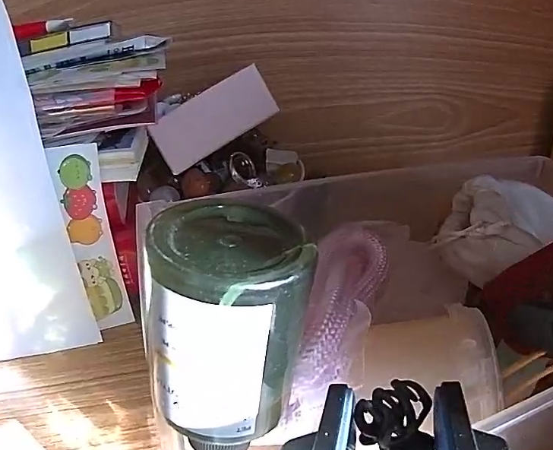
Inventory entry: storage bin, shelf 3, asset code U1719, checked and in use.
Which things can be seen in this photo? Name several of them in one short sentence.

There is a green bottle, a clear plastic bin, a pink mesh item, a pale pink block, a white cloth-like bundle, a ring and a stack of papers and packets.

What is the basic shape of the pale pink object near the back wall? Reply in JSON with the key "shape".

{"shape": "rectangular"}

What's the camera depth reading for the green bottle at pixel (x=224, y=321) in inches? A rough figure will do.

About 4 in.

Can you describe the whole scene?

A cluttered wooden surface is lit by patches of bright light, with a clear plastic bin holding assorted items. A stack of papers and packets stands on the left, and small items lie behind the bin. The dark tips of a gripper reach in from the bottom edge.

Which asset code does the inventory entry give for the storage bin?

The asset code is U1719.

